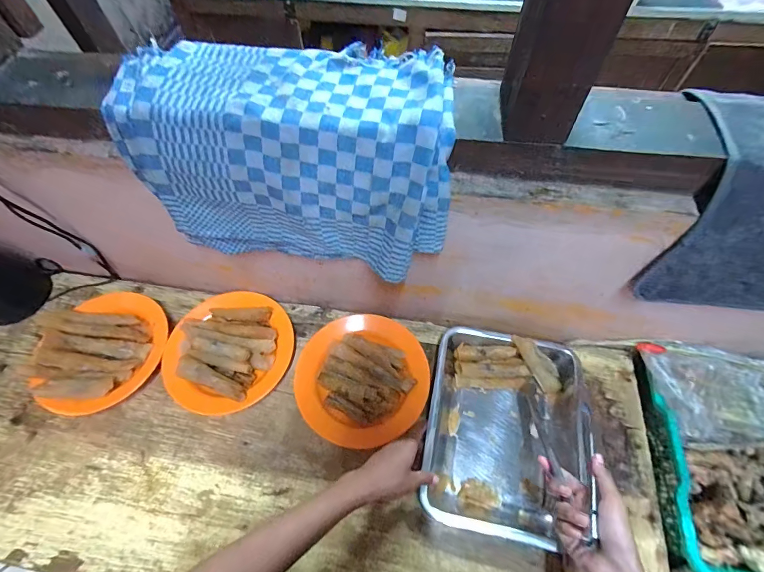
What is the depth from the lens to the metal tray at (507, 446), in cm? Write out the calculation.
Opposite edges: (506, 334), (506, 539)
True span across the line of sight ≈ 30.9 cm
Span in the image = 539 − 334 = 205 px
Focal length ≈ 360 px
Depth = focal length × true span / span in the image = 360 × 30.9 / 205 = 54.3 cm
